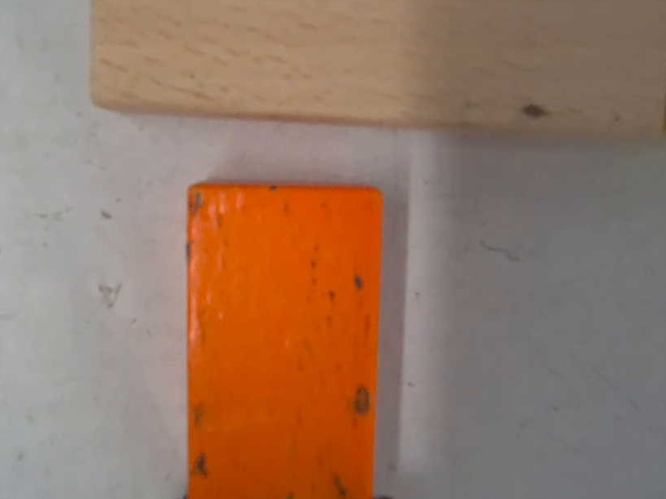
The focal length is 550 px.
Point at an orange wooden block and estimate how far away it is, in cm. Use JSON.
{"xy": [285, 246], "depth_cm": 7.8}
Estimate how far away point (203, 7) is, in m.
0.077
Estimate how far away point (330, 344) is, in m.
0.079
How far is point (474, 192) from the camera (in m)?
0.098
